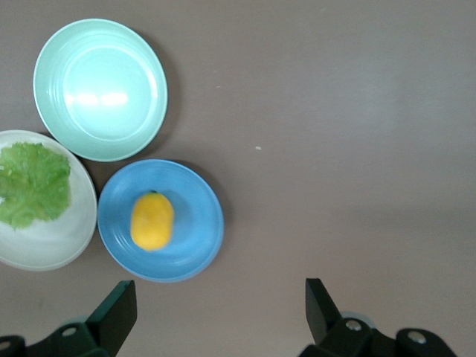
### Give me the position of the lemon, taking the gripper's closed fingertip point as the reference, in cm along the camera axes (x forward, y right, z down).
(24.2, -11.3, -0.1)

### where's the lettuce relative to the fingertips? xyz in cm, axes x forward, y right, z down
(25.6, -29.6, -5.2)

